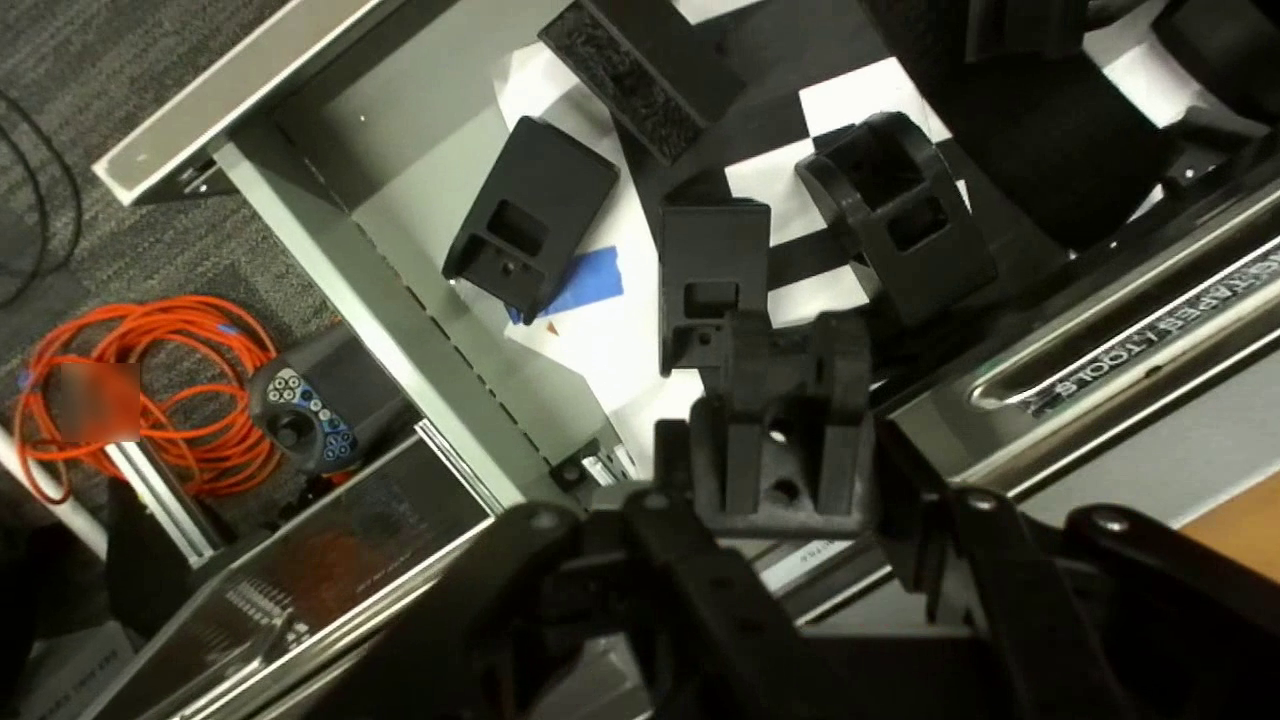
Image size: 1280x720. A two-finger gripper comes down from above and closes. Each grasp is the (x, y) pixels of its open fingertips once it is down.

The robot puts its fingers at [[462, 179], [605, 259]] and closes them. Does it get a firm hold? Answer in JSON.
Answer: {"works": true}

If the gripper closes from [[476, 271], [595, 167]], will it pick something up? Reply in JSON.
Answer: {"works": false, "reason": "too_narrow"}

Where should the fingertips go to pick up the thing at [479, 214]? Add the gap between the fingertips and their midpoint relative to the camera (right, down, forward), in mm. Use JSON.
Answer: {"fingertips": [[467, 180], [599, 260]], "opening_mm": 68, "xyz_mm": [-49, -64, 328]}

